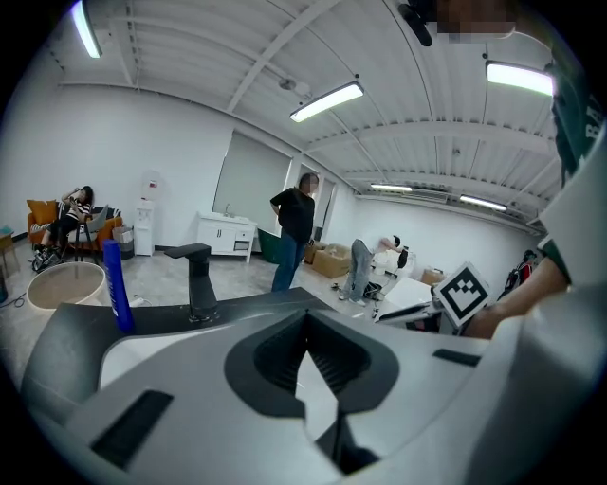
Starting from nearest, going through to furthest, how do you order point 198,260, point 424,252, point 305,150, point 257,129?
point 198,260 < point 257,129 < point 305,150 < point 424,252

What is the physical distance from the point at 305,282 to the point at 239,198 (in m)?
2.113

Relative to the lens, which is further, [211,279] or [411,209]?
[411,209]

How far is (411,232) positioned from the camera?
3874 millimetres

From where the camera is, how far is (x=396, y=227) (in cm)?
420.5

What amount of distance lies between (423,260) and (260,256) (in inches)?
180.79

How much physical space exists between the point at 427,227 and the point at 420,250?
72.2cm

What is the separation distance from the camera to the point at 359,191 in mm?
5026

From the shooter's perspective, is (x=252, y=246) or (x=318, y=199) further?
(x=318, y=199)

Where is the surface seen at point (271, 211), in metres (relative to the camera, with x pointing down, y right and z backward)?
(-0.726, -0.770, -3.302)

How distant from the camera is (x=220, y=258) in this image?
2422mm

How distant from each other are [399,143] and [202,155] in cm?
351.8

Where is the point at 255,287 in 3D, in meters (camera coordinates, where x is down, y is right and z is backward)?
(0.625, -0.667, -1.856)

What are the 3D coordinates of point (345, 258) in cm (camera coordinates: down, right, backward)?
(35.3, 91.4, -306.2)

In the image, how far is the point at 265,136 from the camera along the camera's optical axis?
2603mm

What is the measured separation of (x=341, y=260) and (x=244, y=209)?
2.319 meters

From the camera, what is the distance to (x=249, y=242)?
2548mm

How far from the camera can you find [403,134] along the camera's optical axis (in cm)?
153.8

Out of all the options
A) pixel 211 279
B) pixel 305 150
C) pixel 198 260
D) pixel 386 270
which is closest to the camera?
pixel 198 260

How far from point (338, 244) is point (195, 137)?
365.0 centimetres

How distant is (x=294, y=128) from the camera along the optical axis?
2471 mm

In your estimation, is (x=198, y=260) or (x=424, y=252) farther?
(x=424, y=252)

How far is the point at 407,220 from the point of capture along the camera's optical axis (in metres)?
3.966
